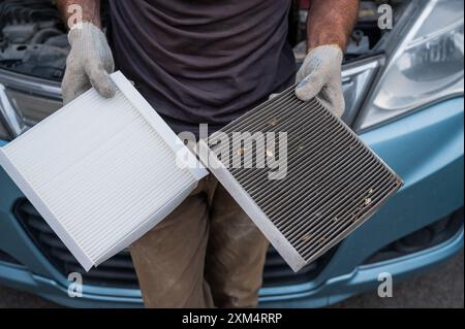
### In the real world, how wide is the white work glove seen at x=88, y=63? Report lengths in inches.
3.8 inches.

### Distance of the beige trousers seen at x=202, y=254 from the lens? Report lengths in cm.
209.1 centimeters.

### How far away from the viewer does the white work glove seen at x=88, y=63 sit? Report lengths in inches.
73.5 inches.

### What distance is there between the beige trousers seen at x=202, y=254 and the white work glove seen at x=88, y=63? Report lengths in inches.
20.1 inches.

